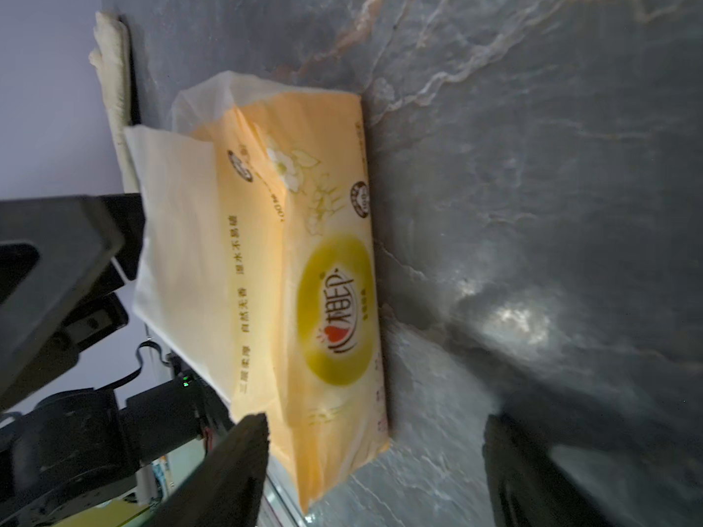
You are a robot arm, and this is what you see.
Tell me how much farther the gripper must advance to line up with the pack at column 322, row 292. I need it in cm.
2.4 centimetres
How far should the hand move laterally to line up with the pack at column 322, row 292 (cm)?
1.7 centimetres to the left
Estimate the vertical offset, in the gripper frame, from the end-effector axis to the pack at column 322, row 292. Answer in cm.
3.0 centimetres up
